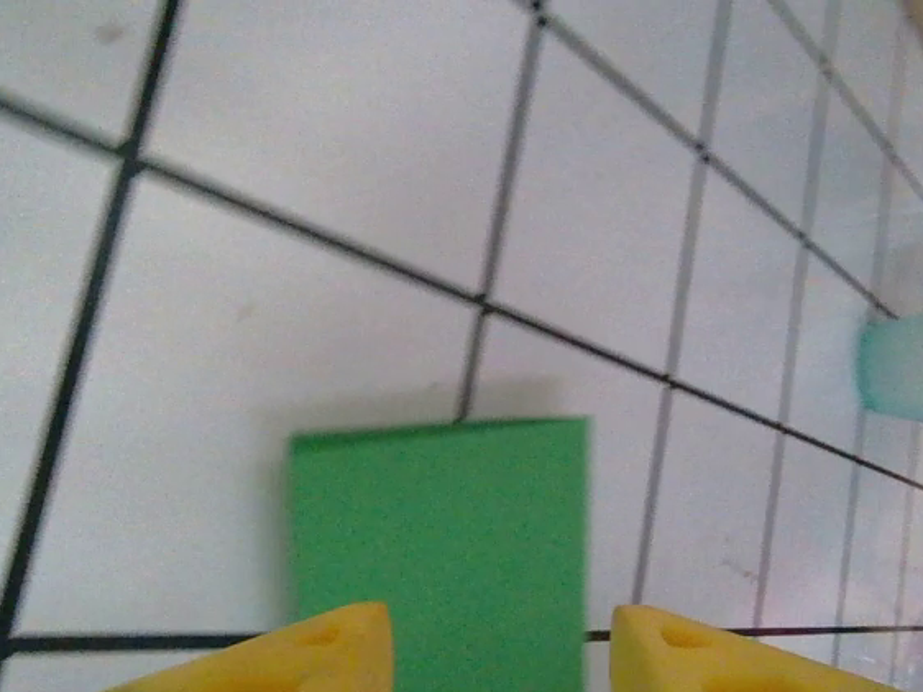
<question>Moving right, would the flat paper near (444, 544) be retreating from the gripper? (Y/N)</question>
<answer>N.</answer>
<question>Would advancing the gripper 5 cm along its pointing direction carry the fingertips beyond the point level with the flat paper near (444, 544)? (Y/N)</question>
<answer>N.</answer>
